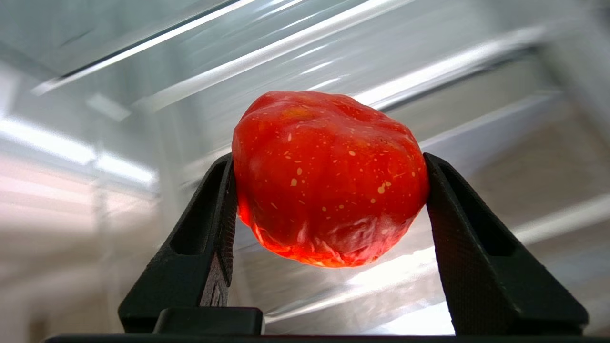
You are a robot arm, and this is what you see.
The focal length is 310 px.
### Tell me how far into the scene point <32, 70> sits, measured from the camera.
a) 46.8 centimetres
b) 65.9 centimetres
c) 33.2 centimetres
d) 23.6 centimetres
d)

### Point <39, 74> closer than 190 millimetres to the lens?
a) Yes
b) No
b)

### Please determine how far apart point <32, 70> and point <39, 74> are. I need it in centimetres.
0.5 centimetres

